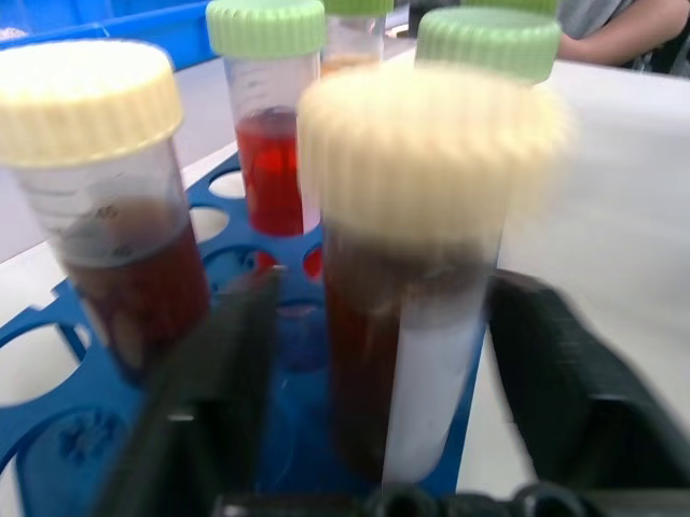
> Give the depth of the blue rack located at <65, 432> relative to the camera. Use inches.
It's roughly 4.1in from the lens.
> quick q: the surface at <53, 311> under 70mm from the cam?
no
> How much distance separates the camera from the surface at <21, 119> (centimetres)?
Around 6.9cm.
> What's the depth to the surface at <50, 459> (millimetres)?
The camera is 101mm from the surface at <50, 459>.
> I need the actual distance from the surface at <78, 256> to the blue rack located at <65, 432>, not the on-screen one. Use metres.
I get 0.047m.
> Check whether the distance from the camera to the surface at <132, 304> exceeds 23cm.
no
